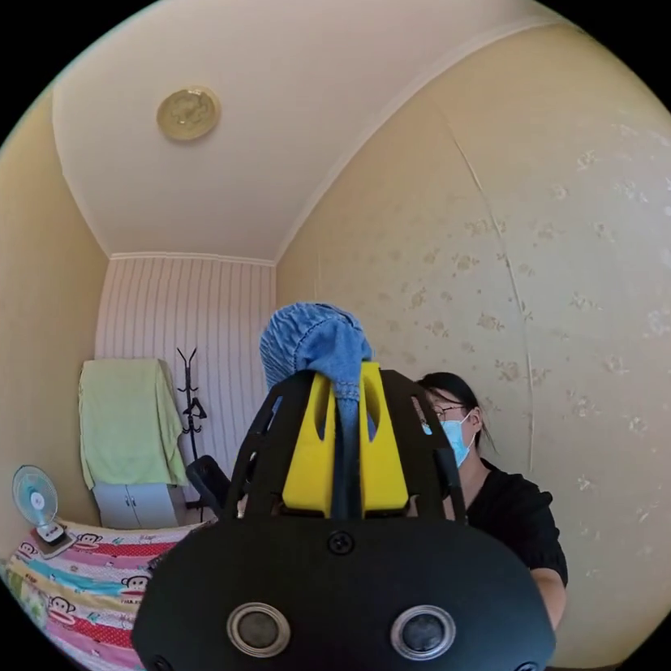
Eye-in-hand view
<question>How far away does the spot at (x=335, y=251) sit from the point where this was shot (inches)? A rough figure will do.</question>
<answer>61 in</answer>
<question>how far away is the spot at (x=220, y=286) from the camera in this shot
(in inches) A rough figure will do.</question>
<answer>93 in</answer>
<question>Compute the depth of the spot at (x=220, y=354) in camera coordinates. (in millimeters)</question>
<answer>2197 mm</answer>
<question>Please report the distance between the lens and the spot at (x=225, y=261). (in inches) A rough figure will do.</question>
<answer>96 in</answer>
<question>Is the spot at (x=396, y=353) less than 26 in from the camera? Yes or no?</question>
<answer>no</answer>
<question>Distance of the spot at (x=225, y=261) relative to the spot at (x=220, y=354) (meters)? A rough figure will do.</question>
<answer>1.08 m</answer>
